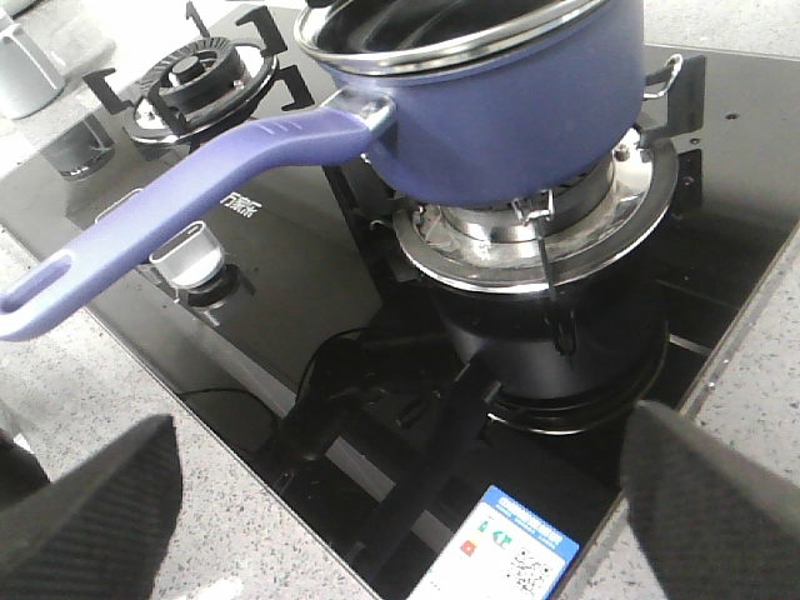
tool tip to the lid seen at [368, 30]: 24.9 cm.
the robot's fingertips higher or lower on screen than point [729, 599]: Higher.
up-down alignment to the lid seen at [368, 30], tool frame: Up by 8.3 cm.
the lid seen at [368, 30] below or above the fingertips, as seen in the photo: Above.
